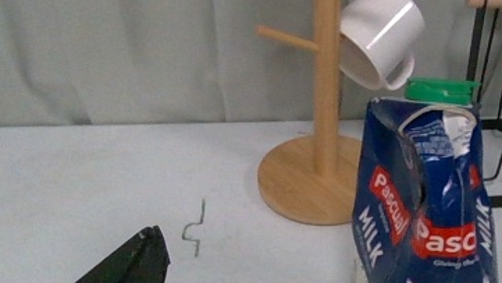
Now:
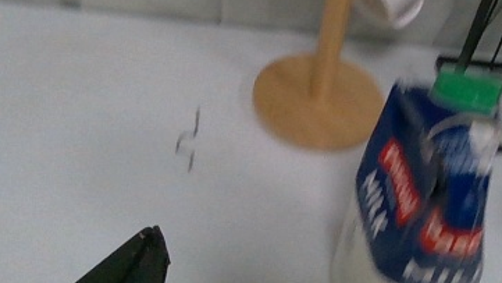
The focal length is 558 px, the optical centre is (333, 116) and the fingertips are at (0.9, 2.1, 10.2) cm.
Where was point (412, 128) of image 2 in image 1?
[392, 143]
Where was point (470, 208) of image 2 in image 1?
[453, 196]
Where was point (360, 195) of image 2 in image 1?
[357, 235]
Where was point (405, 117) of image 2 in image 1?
[383, 131]
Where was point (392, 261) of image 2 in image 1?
out of view
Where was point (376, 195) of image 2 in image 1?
[370, 229]
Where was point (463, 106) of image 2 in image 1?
[434, 100]
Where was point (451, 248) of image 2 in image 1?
[443, 252]
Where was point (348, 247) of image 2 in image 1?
out of view
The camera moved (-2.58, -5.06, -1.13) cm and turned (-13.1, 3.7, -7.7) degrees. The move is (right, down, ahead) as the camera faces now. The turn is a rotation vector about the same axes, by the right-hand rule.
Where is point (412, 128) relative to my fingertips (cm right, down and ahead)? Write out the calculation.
Match in image 1: (392, 143)
Lens distortion: small
Corrected for the turn = (392, 143) rotated by (13.1, -3.7, 7.7) degrees = (361, 20)
Disparity in y = 20 − 128 = -108 px
Pixels from centre = 20 − 116 = -96 px
Depth = (focal length × move down − pixels from centre × move ahead) ÷ disparity = (558 × (-5.06) − (-96) × (-1.13)) ÷ (-108) = (-2823.48 − 108.48) ÷ (-108) = -2931.96 ÷ (-108) = 27.1 cm
Right of the camera = (x − centre x) × depth ÷ focal length = (412 − 333) × 27.1 ÷ 558 = 3.8 cm
Down from the camera = (y − centre y) × depth ÷ focal length = (128 − 116) × 27.1 ÷ 558 = 0.6 cm
Offset = (right, down, depth) − fingertips = (3.8, 0.6, 27.1) − (0.9, 2.1, 10.2) = (2.9, -1.5, 16.9) cm
Is that point where the fingertips would close? no
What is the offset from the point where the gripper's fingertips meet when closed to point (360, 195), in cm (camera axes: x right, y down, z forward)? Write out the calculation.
Match in image 1: (357, 235)
Lens distortion: small
Corrected for the turn = (357, 235) rotated by (13.1, -3.7, 7.7) degrees = (313, 106)
Disparity in y = 106 − 195 = -89 px
Pixels from centre = 106 − 116 = -10 px
Depth = (focal length × move down − pixels from centre × move ahead) ÷ disparity = (558 × (-5.06) − (-10) × (-1.13)) ÷ (-89) = (-2823.48 − 11.3) ÷ (-89) = -2834.78 ÷ (-89) = 31.9 cm
Right of the camera = (x − centre x) × depth ÷ focal length = (360 − 333) × 31.9 ÷ 558 = 1.5 cm
Down from the camera = (y − centre y) × depth ÷ focal length = (195 − 116) × 31.9 ÷ 558 = 4.5 cm
Offset = (right, down, depth) − fingertips = (1.5, 4.5, 31.9) − (0.9, 2.1, 10.2) = (0.6, 2.4, 21.7) cm
Is that point where the fingertips would close? no
